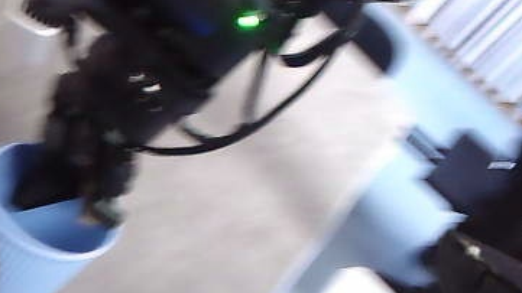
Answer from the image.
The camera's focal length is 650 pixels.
**Question:** So is the blue cup at 32,259 left of the fingers, or right of them? Reply in plain English.
**Answer:** Aligning the TCP with the blue cup at 32,259 requires a shift to the left.

**Question:** Which vertical way does the arm shift, in its camera's picture, to aim straight at the blue cup at 32,259? Reply in plain English.
**Answer:** From the wrist cam's viewpoint, getting the tool on the blue cup at 32,259 means going down.

**Question:** How far does the arm still need to advance before the fingertips are even with the blue cup at 32,259? (in inches) Round it. Reply in plain English.
**Answer:** Ignoring sideways offset, the blue cup at 32,259 is ahead of the fingertips along the gripper's pointing direction by 7 inches.

